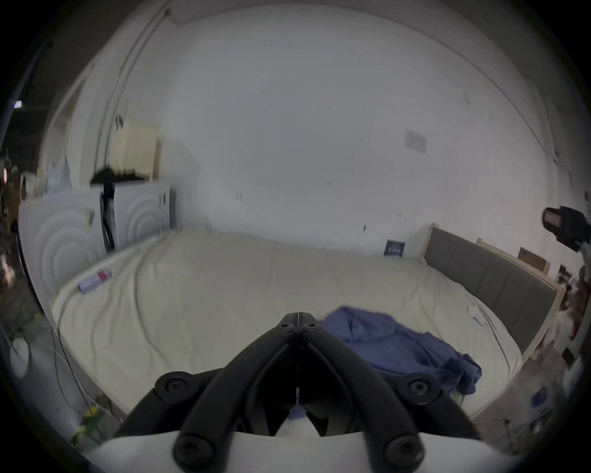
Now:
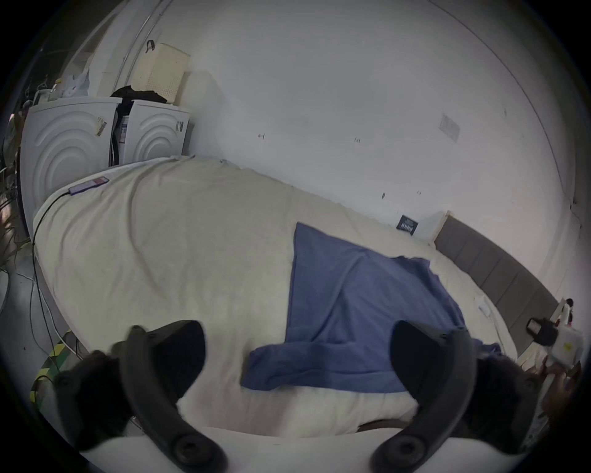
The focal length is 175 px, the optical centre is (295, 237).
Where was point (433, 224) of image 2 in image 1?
[420, 239]
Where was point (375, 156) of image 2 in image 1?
[348, 193]
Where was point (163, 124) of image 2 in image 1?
[147, 202]
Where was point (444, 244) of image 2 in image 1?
[434, 257]
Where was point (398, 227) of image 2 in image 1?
[385, 253]
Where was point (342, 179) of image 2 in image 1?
[322, 222]
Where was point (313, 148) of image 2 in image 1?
[289, 199]
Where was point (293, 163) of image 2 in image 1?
[273, 217]
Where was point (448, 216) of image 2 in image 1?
[433, 228]
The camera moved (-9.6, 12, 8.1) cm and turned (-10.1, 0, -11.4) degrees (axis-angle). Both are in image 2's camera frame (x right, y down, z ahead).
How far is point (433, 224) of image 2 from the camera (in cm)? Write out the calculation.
In image 1: (420, 239)
Lens distortion: too large to triangulate
Depth ≈ 118.7 cm
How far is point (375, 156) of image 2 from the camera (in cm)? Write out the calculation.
In image 1: (348, 193)
Lens distortion: too large to triangulate
Depth ≈ 108.0 cm
